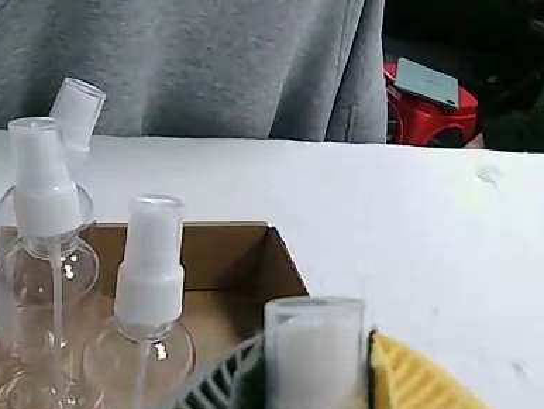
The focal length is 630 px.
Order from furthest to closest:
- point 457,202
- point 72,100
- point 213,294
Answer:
point 457,202
point 213,294
point 72,100

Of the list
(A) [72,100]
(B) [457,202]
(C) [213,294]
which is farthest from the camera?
(B) [457,202]

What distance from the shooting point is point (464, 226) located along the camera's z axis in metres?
0.639

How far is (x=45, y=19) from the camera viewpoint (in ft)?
1.755

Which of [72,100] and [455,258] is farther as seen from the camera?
[455,258]

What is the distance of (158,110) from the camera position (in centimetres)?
64.4

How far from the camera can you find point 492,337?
506 mm

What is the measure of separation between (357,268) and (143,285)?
0.320 m

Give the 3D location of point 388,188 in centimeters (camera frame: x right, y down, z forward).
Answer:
(12.3, -1.7, 66.6)

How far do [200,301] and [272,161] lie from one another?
0.765ft

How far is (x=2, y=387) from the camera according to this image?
1.193 feet

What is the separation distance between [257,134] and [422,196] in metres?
0.189

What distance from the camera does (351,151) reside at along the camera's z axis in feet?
2.358

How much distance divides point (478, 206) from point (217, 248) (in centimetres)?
34.1

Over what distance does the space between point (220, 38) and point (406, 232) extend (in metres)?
0.252

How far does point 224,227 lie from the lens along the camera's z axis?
454mm

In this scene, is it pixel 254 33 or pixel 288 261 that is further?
pixel 254 33

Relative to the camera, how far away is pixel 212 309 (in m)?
0.464

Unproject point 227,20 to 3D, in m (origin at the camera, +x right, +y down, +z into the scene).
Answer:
(-0.040, -0.167, 0.592)

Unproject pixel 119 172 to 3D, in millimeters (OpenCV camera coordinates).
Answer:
(-138, -29, 600)

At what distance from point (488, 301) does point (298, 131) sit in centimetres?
29.0

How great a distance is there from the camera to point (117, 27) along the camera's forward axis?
0.556 meters
